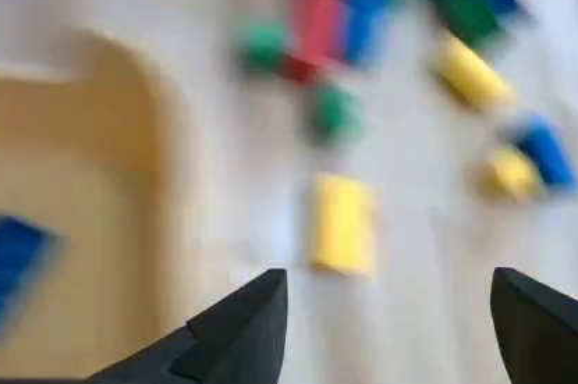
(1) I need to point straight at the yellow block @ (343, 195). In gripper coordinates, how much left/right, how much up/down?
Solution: 12 mm left and 39 mm down
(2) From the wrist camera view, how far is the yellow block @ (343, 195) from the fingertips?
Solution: 193 mm
